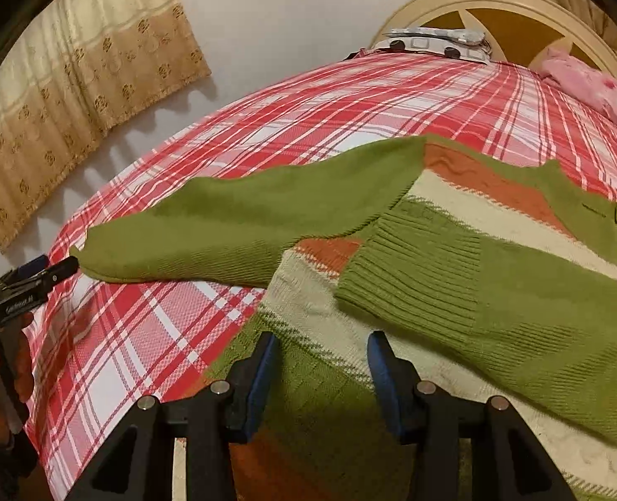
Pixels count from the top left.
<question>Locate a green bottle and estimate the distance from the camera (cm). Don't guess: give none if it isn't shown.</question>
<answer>none</answer>
<question>Point to the bed, then give the depth in cm. Don't guess: give none if it isn't shown.</question>
<answer><160, 327>, 15 cm</answer>
<question>How far is the spot at pixel <537, 314> to the striped sweater located at <506, 319>? Roughly is fine. Don't guess: give none if it isn't shown.</question>
<answer>2 cm</answer>
